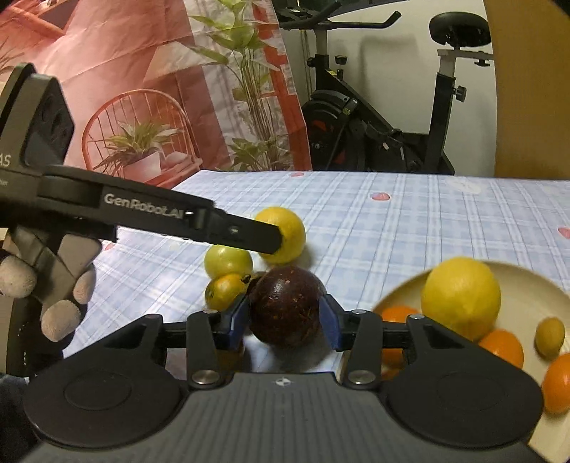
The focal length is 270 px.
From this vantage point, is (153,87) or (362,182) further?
(153,87)

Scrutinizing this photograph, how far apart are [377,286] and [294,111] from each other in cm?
105.5

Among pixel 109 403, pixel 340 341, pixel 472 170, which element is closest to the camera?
pixel 109 403

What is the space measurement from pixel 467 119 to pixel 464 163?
0.203m

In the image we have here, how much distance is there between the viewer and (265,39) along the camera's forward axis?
88.8cm

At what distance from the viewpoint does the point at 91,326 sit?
0.809 ft

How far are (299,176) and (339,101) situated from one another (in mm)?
764

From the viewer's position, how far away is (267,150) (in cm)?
109.0

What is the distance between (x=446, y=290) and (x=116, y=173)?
38.03 inches

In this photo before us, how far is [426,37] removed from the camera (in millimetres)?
769

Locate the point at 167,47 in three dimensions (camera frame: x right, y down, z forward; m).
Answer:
(-0.409, -0.667, 0.703)

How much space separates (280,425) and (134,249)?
41.5cm

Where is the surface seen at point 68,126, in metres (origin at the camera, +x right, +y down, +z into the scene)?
(-0.145, -0.074, 0.125)

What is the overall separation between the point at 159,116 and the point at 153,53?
244mm

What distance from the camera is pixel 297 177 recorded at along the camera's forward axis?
0.459 metres

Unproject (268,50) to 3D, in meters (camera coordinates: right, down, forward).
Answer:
(-0.058, -0.771, 0.917)

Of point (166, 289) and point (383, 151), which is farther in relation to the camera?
point (383, 151)

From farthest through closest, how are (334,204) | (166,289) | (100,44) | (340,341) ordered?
(100,44) → (334,204) → (166,289) → (340,341)

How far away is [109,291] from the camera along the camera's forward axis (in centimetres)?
29.9

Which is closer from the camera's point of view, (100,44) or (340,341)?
(340,341)

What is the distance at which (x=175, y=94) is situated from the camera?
80.0cm

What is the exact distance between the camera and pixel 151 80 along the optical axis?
728 millimetres

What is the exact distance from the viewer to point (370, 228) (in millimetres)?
288
